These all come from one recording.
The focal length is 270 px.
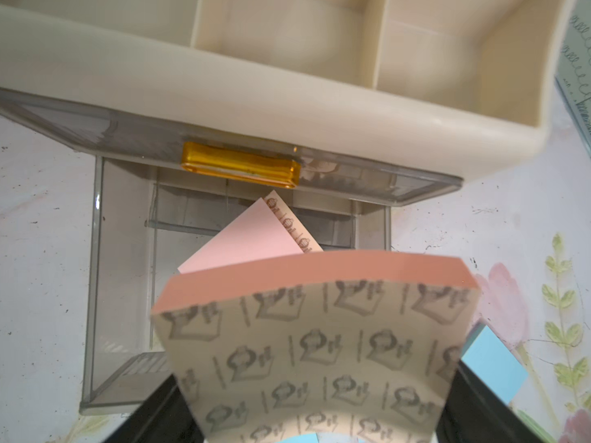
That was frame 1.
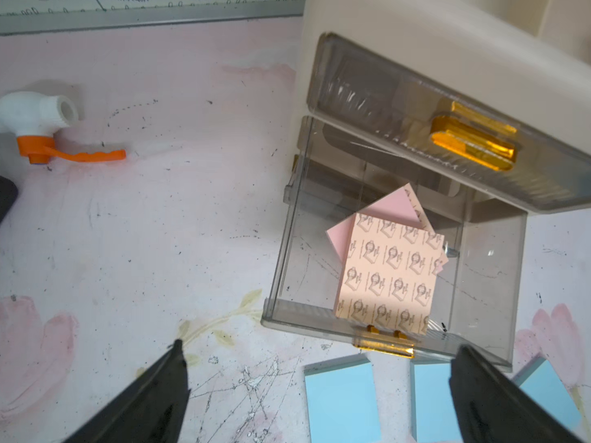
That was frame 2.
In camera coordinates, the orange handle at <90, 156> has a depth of 12 in.
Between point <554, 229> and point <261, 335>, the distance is 17 in.
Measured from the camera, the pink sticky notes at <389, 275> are 9 in away.
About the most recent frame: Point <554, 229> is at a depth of 14 in.
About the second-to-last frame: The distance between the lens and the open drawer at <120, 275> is 8 in.
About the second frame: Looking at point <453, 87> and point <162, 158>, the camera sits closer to point <453, 87>.
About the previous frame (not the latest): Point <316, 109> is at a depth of 3 in.
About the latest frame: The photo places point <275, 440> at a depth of 12 in.
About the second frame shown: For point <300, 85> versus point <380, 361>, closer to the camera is point <300, 85>.
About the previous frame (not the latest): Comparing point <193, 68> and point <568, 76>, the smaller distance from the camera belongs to point <193, 68>.
